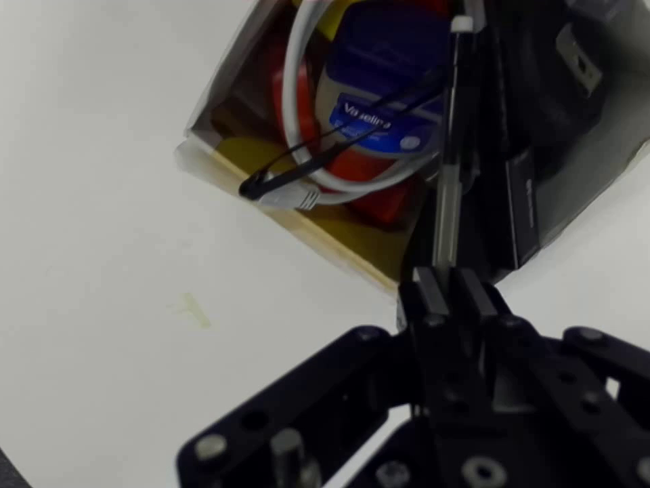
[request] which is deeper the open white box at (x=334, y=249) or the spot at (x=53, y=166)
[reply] The spot at (x=53, y=166).
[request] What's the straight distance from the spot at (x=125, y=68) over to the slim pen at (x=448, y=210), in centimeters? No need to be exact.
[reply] About 24 cm.
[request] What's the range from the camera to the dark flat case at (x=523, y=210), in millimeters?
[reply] About 225 mm.
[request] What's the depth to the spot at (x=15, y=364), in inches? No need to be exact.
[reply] About 17 in.
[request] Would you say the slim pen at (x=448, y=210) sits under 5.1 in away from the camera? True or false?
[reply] False.
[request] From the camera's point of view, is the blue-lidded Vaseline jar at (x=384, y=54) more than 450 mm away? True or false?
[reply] False.
